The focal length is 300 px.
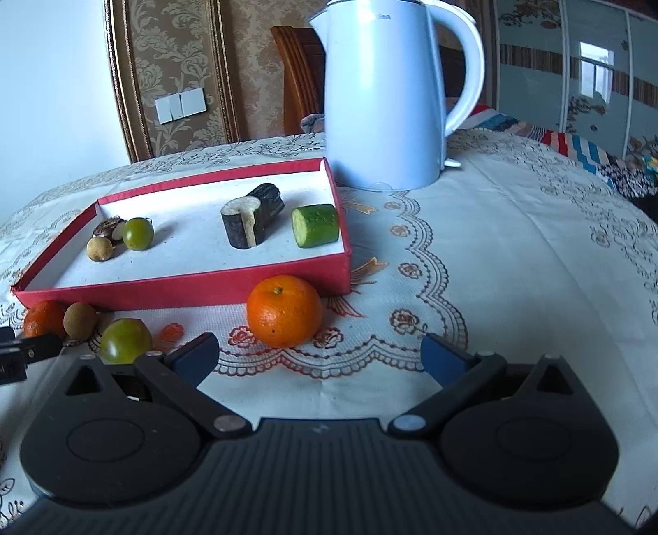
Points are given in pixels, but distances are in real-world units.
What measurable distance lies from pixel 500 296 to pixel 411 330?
7.5 centimetres

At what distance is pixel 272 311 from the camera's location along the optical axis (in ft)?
0.518

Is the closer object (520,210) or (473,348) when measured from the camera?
(473,348)

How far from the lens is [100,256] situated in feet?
0.840

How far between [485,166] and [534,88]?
3.265 metres

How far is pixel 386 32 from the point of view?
0.250 meters

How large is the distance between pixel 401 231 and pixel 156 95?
3.165 feet

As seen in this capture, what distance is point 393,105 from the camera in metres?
0.295

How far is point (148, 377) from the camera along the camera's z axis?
0.070m

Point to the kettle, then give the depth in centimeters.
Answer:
[383,103], 29.6 centimeters

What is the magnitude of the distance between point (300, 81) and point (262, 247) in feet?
3.439

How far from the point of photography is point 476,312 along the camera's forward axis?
178mm

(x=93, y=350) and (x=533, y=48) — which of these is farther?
(x=533, y=48)

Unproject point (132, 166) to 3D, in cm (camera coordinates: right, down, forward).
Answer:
(-43.9, -21.9, 60.1)

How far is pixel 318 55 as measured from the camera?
107.7 cm

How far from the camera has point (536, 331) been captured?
15.6 centimetres

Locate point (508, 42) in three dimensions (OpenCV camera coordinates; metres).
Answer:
(2.062, -2.379, 2.224)
